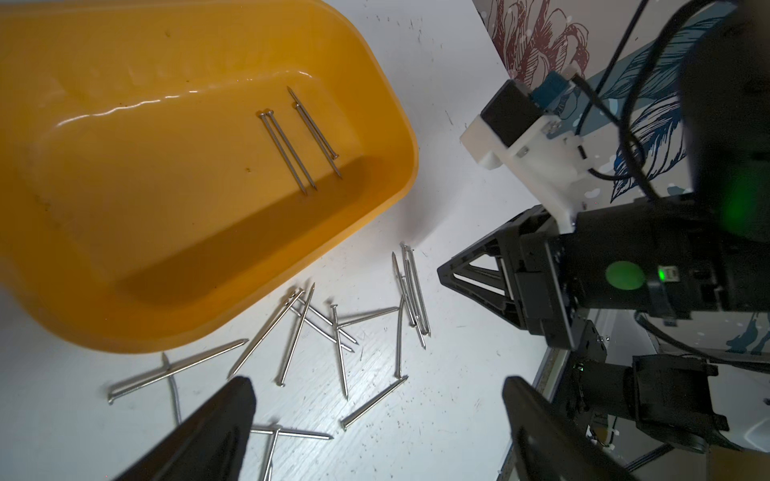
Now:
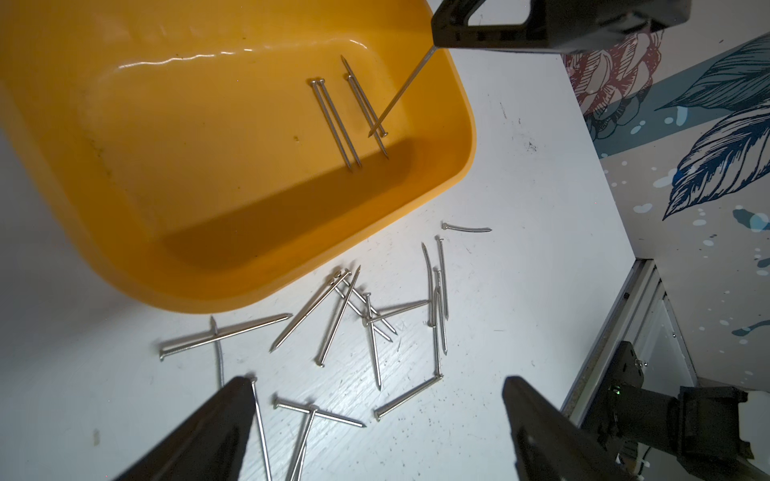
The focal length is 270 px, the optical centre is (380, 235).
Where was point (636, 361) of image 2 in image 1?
[598, 337]
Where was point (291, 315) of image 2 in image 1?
[247, 340]
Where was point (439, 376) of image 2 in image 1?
[404, 379]
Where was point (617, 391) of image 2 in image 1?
[581, 368]
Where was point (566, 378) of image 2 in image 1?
[533, 362]
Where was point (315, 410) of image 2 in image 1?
[279, 430]
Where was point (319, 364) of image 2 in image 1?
[279, 384]
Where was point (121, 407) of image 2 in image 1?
[71, 457]
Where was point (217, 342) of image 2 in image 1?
[170, 377]
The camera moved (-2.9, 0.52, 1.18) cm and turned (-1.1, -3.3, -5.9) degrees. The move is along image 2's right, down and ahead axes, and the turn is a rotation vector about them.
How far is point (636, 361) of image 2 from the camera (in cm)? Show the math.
Match in image 1: (598, 337)
Lens distortion: small
With the camera's turn undone = (598, 337) rotated by (1.1, 3.3, 5.9) degrees = (611, 359)
Parallax in x = 611 − 636 = -25 px
Pixels from centre = 611 − 380 = 231 px
Depth = (focal length × move right − pixels from centre × move ahead) / parallax = (270 × (-2.9) − 231 × 1.18) / (-25) = (-783 − 272.58) / (-25) = -1055.58 / (-25) = 42.2 cm
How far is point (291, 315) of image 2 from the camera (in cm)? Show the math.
Match in image 1: (247, 340)
Lens distortion: small
With the camera's turn undone = (247, 340) rotated by (1.1, 3.3, 5.9) degrees = (257, 318)
Parallax in x = 257 − 291 = -34 px
Pixels from centre = 257 − 380 = -123 px
Depth = (focal length × move right − pixels from centre × move ahead) / parallax = (270 × (-2.9) − (-123) × 1.18) / (-34) = (-783 − (-145.14)) / (-34) = -637.86 / (-34) = 18.8 cm
